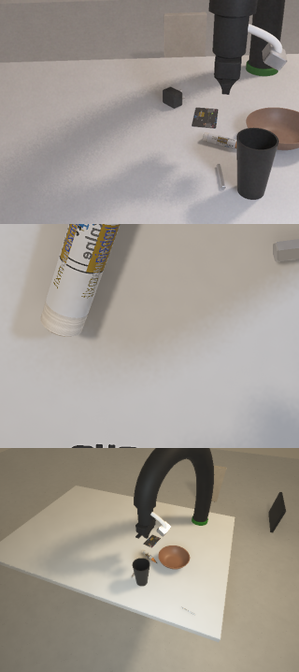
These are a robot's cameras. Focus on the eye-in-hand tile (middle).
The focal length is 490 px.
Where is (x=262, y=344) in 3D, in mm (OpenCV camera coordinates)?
(50, 4, 231)

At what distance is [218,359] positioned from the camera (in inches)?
9.24

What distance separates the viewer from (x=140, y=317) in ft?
0.726

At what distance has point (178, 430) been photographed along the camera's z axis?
0.257m

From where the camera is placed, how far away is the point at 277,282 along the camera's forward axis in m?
0.215

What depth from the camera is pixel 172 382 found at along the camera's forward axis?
0.241m

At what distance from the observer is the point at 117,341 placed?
0.227 metres

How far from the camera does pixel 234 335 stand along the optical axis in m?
0.228

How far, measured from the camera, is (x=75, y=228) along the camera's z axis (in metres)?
0.181

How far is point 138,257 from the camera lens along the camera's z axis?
206mm
